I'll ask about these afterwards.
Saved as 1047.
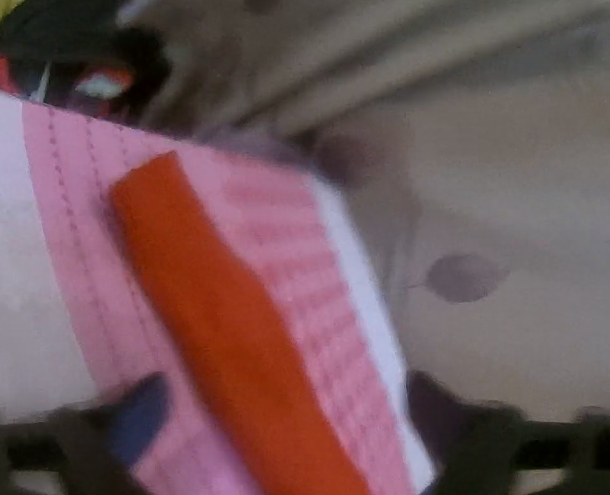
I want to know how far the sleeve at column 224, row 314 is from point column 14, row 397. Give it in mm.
My estimate is 92 millimeters.

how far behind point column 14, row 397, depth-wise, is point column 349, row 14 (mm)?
Around 293 millimeters, I think.

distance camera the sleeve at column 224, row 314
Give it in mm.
The depth is 179 millimeters.

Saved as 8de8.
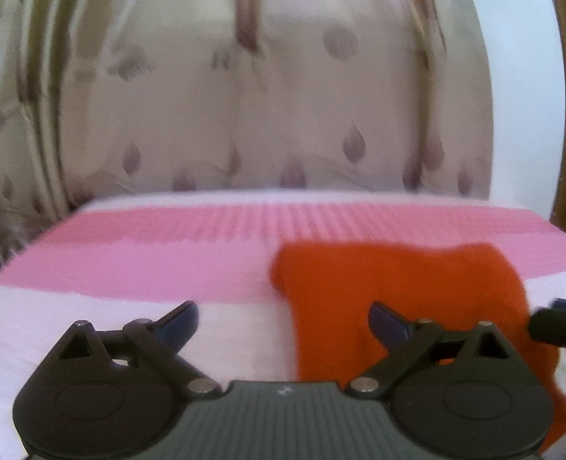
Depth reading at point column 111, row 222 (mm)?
Estimated at 466 millimeters.

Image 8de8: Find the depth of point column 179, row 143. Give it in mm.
Somewhere near 570 millimeters.

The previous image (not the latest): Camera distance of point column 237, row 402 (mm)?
Looks like 172 millimeters.

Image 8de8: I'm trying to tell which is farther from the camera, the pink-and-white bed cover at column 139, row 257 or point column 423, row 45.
Point column 423, row 45 is deeper.

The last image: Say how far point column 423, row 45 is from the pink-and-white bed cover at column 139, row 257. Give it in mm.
Looks like 708 millimeters.

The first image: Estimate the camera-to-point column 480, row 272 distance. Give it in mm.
Depth: 441 millimeters.

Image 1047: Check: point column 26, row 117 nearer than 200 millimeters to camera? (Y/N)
Y

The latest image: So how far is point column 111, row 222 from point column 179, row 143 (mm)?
Looks like 233 millimeters.

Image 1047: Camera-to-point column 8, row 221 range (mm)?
That's 113 millimeters.

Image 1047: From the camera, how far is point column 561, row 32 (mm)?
It's about 317 millimeters away.

